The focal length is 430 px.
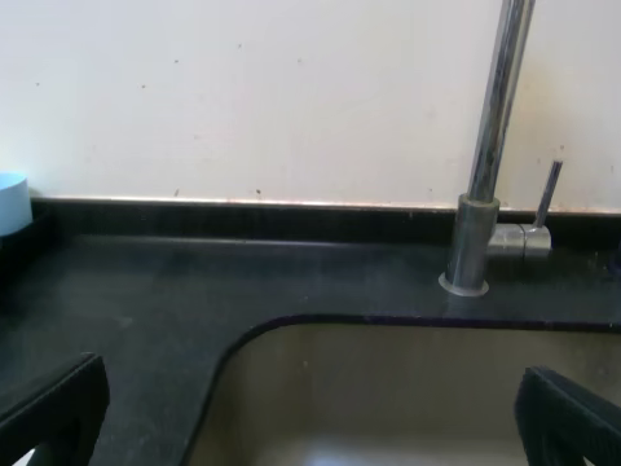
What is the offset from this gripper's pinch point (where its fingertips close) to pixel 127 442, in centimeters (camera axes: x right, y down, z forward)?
(-11.8, 10.2, 17.0)

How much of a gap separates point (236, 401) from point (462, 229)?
25.0 centimetres

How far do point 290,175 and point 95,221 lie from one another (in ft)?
0.799

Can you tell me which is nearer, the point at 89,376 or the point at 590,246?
the point at 89,376

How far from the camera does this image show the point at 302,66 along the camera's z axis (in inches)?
17.18

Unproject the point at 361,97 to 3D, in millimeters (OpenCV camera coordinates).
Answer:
(54, -142, 446)

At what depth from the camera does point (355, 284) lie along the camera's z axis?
42.8 cm

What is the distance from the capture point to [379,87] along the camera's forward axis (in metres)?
0.440

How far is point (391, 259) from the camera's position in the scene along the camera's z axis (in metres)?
0.471

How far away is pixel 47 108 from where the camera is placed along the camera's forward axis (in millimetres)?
472

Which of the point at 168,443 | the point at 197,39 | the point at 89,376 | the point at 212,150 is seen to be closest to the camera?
the point at 89,376

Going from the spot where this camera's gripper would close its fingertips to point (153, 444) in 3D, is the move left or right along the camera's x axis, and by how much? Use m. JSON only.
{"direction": "left", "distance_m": 0.101}

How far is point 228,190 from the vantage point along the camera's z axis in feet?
1.640

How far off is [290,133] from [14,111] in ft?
1.018

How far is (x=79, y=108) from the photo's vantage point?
46.9 cm

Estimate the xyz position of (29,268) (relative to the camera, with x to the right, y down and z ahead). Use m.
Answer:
(-0.303, 0.038, 0.457)

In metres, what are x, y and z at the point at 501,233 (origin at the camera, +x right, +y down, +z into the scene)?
(0.178, 0.001, 0.392)

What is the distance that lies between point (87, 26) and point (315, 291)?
354 mm

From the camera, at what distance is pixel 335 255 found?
1.568ft

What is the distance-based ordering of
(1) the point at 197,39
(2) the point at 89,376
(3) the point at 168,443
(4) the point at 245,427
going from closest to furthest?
1. (2) the point at 89,376
2. (3) the point at 168,443
3. (4) the point at 245,427
4. (1) the point at 197,39

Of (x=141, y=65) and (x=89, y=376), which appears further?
(x=141, y=65)

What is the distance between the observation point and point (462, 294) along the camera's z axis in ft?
1.346

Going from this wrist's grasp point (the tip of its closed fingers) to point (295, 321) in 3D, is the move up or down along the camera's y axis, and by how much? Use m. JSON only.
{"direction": "down", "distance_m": 0.048}

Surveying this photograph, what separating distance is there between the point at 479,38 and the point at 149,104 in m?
0.348

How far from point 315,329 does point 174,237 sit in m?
0.233

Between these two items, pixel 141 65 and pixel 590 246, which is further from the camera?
pixel 590 246

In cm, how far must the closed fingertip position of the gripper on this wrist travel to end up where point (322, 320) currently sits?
28.5
